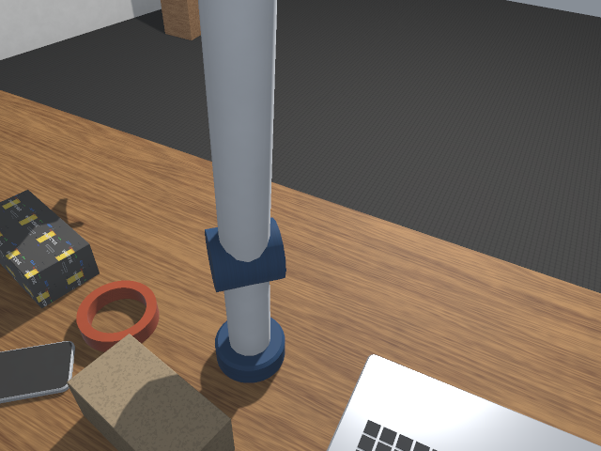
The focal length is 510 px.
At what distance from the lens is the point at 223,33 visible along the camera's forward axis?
32.8 cm

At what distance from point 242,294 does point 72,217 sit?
44.7 cm

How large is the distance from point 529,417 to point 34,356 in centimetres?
60.5

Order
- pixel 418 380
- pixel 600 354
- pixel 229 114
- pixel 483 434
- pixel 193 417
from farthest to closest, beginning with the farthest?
pixel 600 354 → pixel 418 380 → pixel 483 434 → pixel 193 417 → pixel 229 114

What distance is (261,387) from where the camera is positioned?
24.86 inches

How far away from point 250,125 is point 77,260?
0.45 m

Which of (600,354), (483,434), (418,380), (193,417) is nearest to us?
(193,417)

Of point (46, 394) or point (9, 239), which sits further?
point (9, 239)

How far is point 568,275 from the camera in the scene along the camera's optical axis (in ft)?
6.43

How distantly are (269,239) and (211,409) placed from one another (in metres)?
0.19

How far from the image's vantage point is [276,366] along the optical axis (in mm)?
637

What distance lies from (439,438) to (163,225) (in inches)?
20.56

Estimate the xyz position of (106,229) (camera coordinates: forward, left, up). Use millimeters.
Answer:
(832, 314, -7)

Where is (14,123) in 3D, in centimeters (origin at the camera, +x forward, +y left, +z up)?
(105.9, 58.9, 21.0)

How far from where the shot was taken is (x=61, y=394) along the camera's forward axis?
0.62 m

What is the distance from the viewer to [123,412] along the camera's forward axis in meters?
0.53

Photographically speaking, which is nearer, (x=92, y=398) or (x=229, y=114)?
(x=229, y=114)

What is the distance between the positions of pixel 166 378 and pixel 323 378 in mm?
196

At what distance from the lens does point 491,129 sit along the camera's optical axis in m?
2.73

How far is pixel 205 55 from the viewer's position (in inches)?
13.89

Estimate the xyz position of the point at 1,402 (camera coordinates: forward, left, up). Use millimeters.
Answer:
(604, 352, -208)

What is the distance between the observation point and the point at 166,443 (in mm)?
503

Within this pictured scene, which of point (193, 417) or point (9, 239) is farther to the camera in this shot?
point (9, 239)
